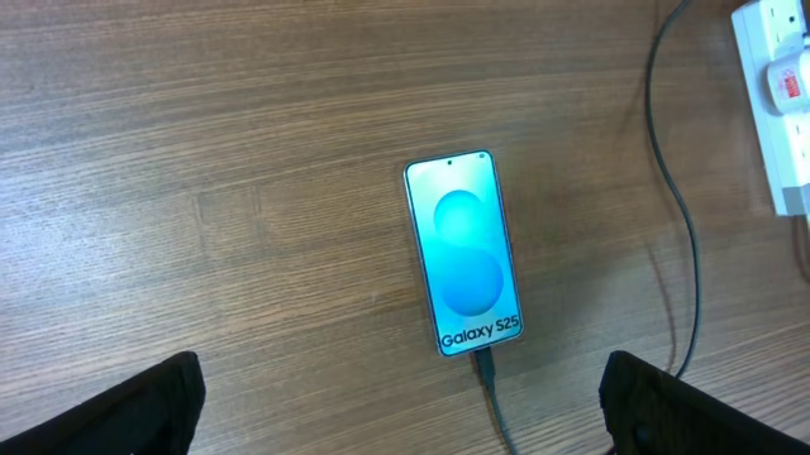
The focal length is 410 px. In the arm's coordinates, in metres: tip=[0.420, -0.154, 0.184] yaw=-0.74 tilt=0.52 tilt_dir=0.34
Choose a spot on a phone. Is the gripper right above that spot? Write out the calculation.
Phone: at (451, 182)
Where the gripper would land: (329, 275)
Offset right in the picture ~ 0.087 m
Offset up in the picture ~ 0.067 m
Picture right, in the arm's axes = (cos(yaw), sin(yaw)) = (cos(-0.74), sin(-0.74)) = (0.738, -0.674)
Picture up, in the arm's axes = (-sin(yaw), cos(yaw)) = (0.674, 0.738)
Move = offset right * picture right + offset up * picture up = 0.087 * (0.738, -0.674) + 0.067 * (0.674, 0.738) = (0.109, -0.009) m
Goal = tip + move = (0.420, -0.154) + (0.109, -0.009) = (0.529, -0.163) m
Length of the move = sqrt(0.109**2 + (-0.009)**2) = 0.109 m
Lined up (within 0.02 m)? 0.109 >= 0.02, so no
